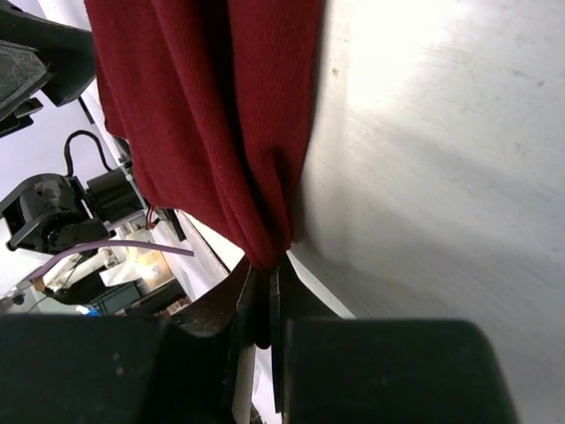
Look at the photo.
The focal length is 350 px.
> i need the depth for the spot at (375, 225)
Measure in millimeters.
Depth: 94 mm.
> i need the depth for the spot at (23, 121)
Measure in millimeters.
Depth: 253 mm.
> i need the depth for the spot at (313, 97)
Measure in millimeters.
Depth: 89 mm.
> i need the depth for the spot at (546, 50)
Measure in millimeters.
Depth: 45 mm.
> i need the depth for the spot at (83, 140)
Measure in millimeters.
Depth: 684 mm.
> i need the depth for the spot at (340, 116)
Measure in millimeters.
Depth: 84 mm.
